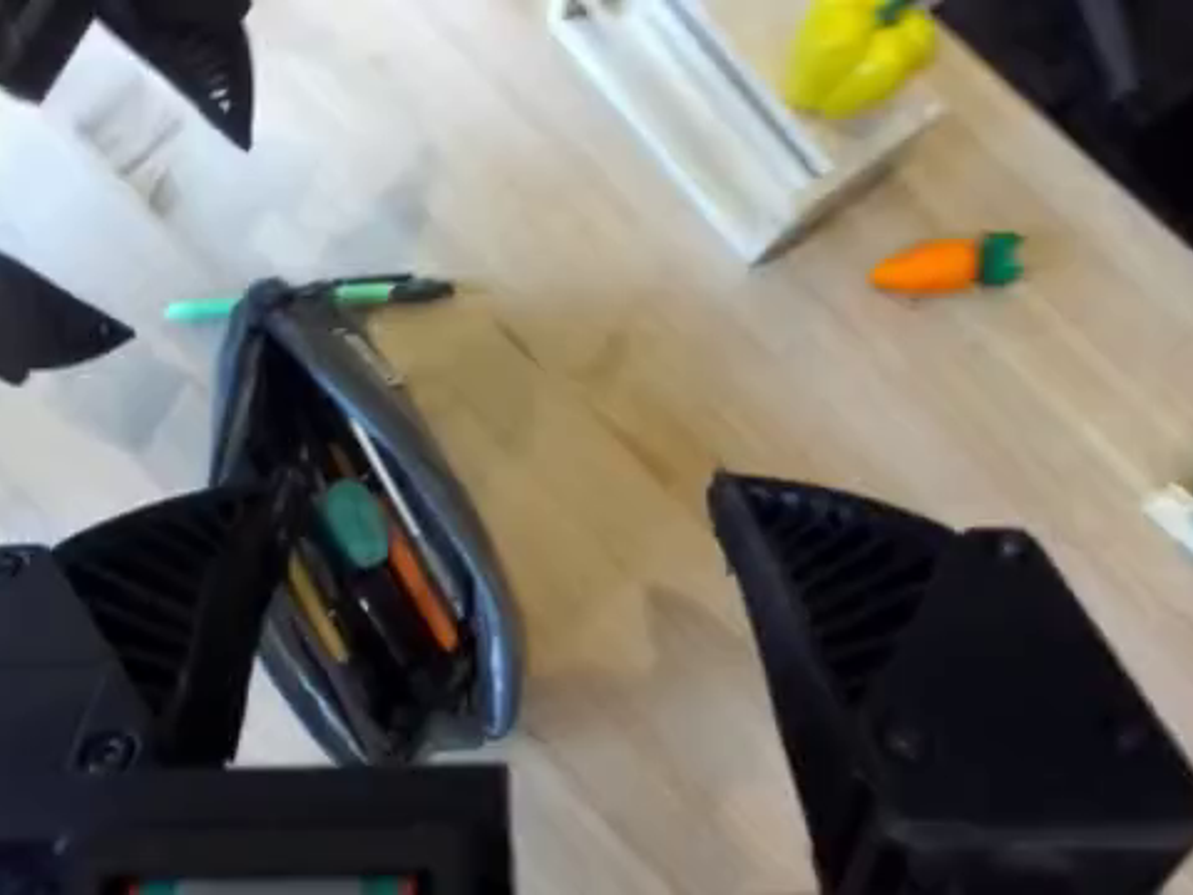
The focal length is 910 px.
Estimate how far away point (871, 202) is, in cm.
51.7
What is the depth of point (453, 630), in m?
0.414
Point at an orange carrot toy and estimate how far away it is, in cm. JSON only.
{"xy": [948, 264], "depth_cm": 48.1}
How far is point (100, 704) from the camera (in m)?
0.116
